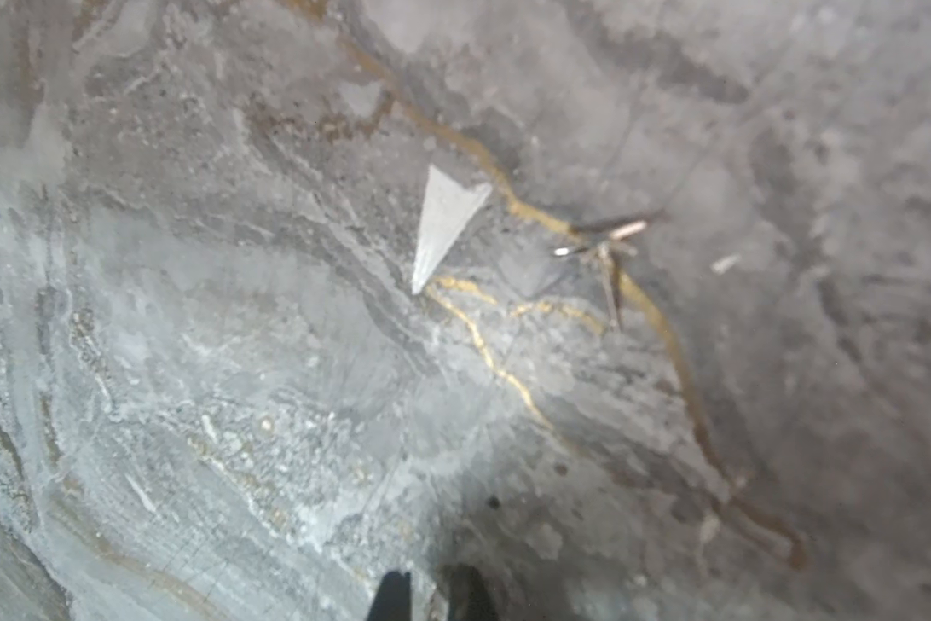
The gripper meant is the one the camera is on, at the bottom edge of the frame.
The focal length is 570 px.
Operator: How far should the end effector advance along its axis to be level with the white triangular fleck at x=446, y=221?
Robot: approx. 0.018 metres
Operator: sideways and vertical correction to aim the gripper at the white triangular fleck at x=446, y=221?
Robot: right: 0.001 metres, then up: 0.057 metres
